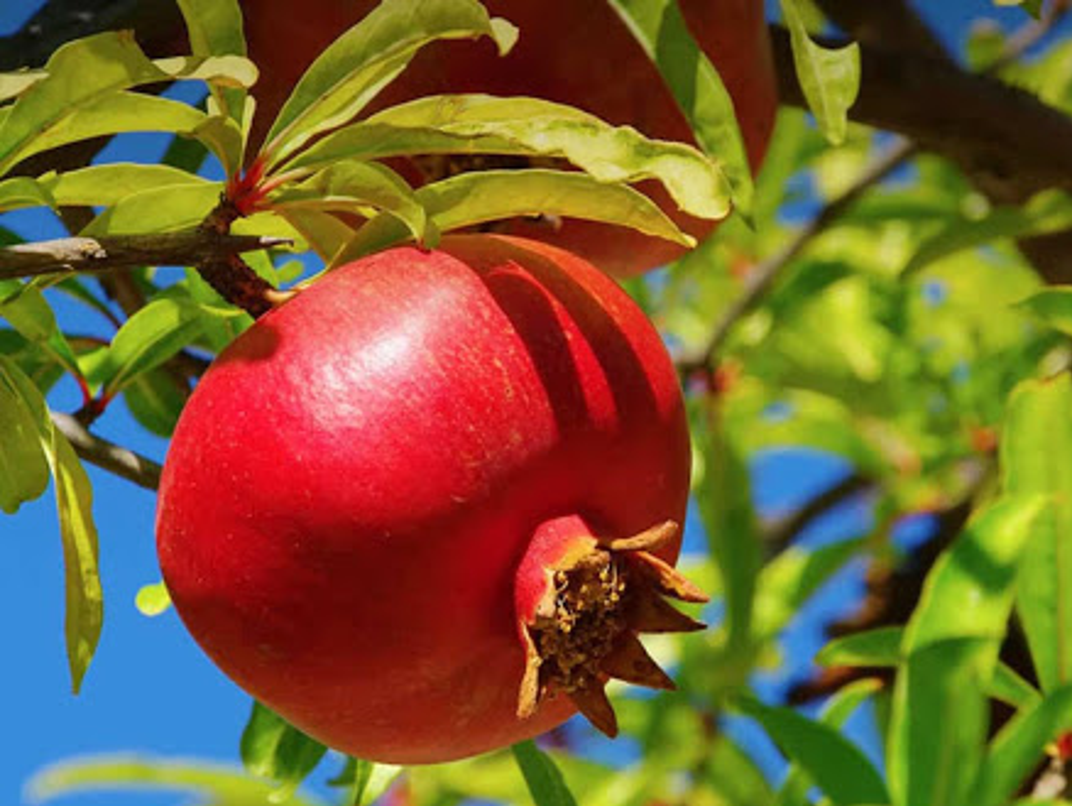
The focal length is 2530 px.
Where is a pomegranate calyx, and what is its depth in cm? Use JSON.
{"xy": [603, 623], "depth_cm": 40.9}
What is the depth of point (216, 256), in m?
0.40
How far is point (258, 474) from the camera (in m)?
0.38
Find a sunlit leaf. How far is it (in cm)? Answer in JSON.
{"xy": [529, 140], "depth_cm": 39.3}
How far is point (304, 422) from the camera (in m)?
0.38
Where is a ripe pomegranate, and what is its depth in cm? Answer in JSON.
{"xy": [431, 500], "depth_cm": 38.1}
